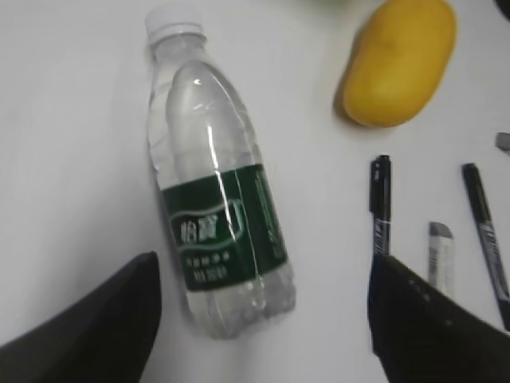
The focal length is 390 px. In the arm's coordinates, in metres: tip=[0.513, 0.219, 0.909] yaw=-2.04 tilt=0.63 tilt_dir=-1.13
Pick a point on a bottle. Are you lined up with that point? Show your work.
Bottle: pixel (225, 234)
Spot straight below the gripper: (191, 265)
Offset right in the picture ≈ 0.012 m
Offset up in the picture ≈ 0.015 m
Picture right, in the arm's axes = (cos(yaw), sin(yaw)) = (cos(-2.04), sin(-2.04)) = (-0.452, -0.892)
Picture up, in the arm's axes = (-sin(yaw), cos(yaw)) = (0.892, -0.452)
Move = offset right * picture right + offset up * picture up = 0.012 * (-0.452, -0.892) + 0.015 * (0.892, -0.452) = (0.008, -0.017) m
New position = tip + move = (0.513, 0.219) + (0.008, -0.017) = (0.521, 0.202) m
Distance to move = sqrt(0.008^2 + (-0.017)^2) = 0.019 m
Lined up (within 0.02 m)? 0.019 < 0.02, so yes
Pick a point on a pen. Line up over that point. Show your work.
Pen: pixel (381, 167)
Spot straight below the gripper: (191, 265)
Offset right in the picture ≈ 0.148 m
Offset up in the picture ≈ 0.063 m
Picture right, in the arm's axes = (cos(yaw), sin(yaw)) = (cos(-2.04), sin(-2.04)) = (-0.452, -0.892)
Picture up, in the arm's axes = (-sin(yaw), cos(yaw)) = (0.892, -0.452)
Move = offset right * picture right + offset up * picture up = 0.148 * (-0.452, -0.892) + 0.063 * (0.892, -0.452) = (-0.011, -0.160) m
New position = tip + move = (0.513, 0.219) + (-0.011, -0.160) = (0.502, 0.059) m
Distance to move = sqrt((-0.011)^2 + (-0.160)^2) = 0.160 m
Lined up before the move (within 0.02 m)? 0.160 >= 0.02, so no
